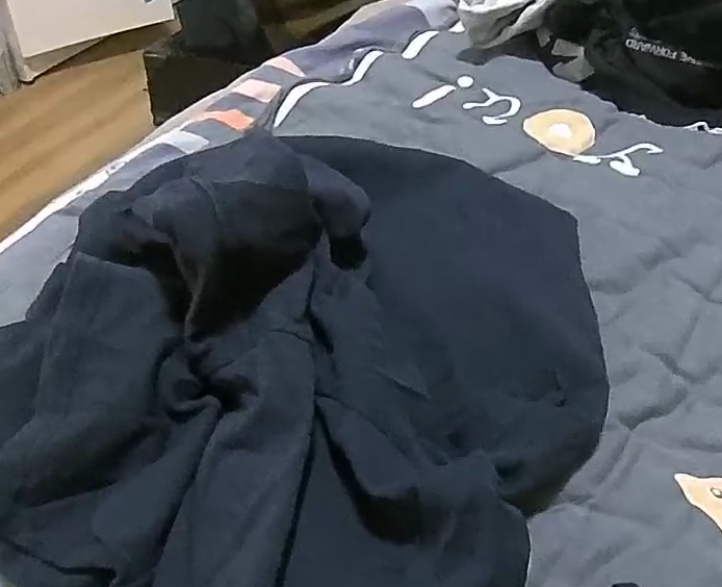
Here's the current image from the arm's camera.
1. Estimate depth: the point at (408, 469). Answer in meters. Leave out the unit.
0.307
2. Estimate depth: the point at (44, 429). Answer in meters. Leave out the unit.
0.332
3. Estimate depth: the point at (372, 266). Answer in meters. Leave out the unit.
0.404
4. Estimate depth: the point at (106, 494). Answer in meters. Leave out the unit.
0.337
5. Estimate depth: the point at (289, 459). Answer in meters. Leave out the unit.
0.309
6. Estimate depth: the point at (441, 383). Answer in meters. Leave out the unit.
0.366
